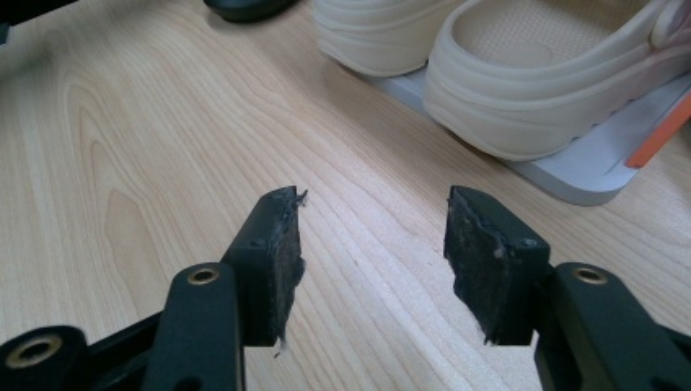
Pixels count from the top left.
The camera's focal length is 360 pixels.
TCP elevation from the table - 7.1cm.
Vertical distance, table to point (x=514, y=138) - 3.2cm.
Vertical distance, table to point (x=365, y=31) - 4.8cm.
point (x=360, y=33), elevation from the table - 4.7cm.
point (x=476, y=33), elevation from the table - 4.9cm.
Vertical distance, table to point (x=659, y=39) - 5.8cm.
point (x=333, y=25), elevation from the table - 4.9cm.
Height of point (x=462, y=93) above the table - 5.1cm.
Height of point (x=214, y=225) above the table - 0.0cm.
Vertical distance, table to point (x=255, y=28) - 0.0cm.
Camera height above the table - 16.8cm.
